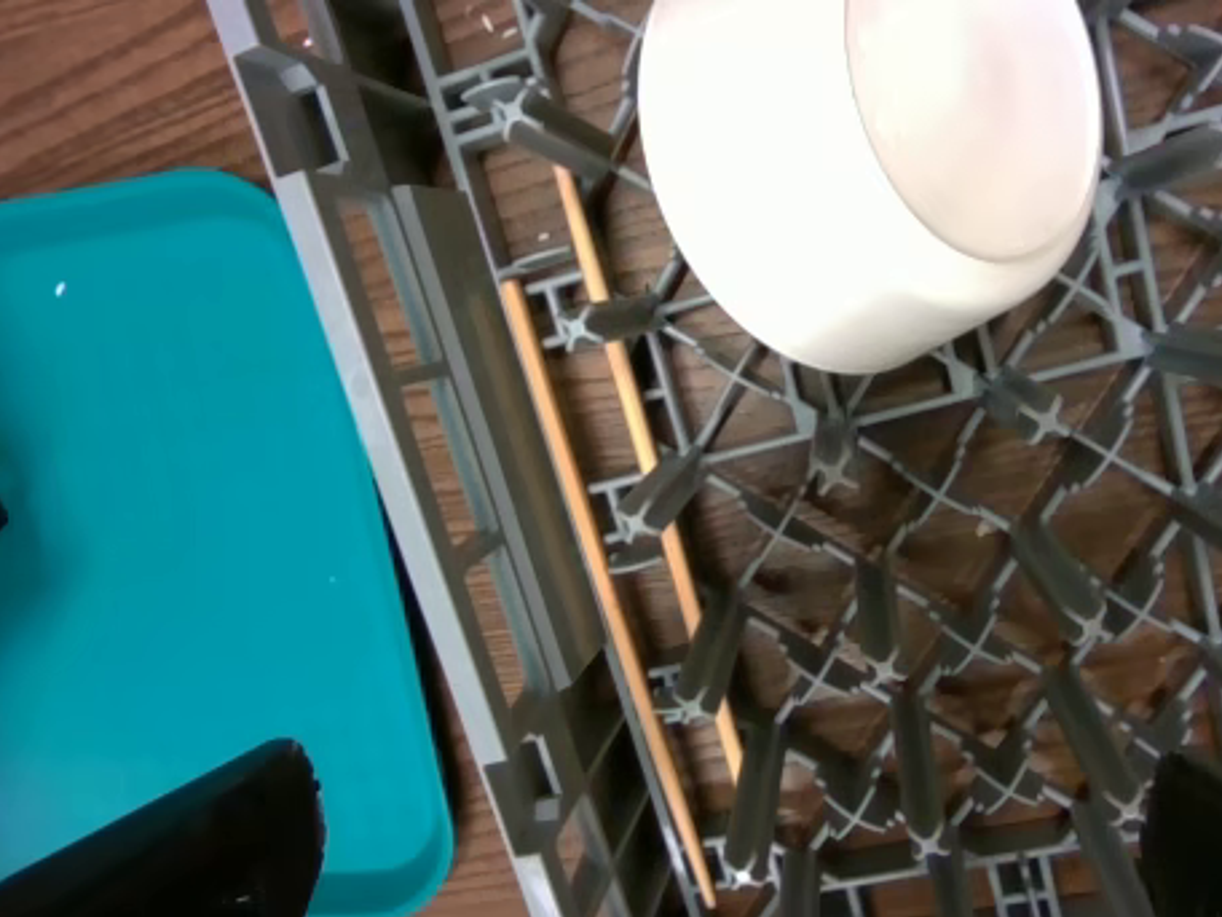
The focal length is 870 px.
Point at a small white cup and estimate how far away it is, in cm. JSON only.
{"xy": [872, 130], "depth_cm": 17.4}
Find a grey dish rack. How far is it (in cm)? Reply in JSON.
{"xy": [381, 119], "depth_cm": 25.4}
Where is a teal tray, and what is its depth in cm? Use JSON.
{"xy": [175, 615], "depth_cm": 36.0}
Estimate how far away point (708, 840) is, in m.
0.323
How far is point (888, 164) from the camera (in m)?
0.175
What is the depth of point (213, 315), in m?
0.329
